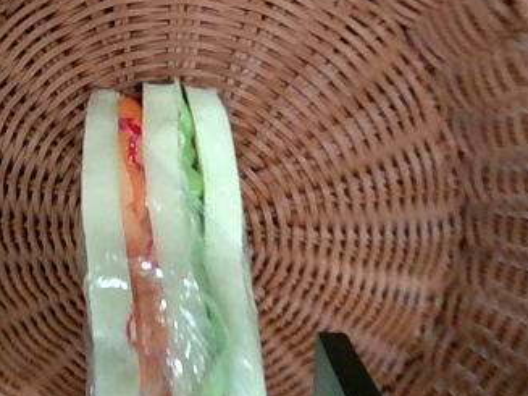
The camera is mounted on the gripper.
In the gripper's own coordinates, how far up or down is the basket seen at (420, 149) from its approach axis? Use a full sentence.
The up/down move of the end effector in its own frame that lines it up with the basket seen at (420, 149) is 37 mm up.
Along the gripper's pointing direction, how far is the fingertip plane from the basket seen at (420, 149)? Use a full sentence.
The basket seen at (420, 149) lies ahead of the gripper tips, along the gripper axis, by 77 mm.
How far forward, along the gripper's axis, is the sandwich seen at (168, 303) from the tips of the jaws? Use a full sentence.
The axial distance from the jaws to the sandwich seen at (168, 303) is 20 mm.
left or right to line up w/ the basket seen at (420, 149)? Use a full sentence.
For alignment with the basket seen at (420, 149), the direction of travel is right.
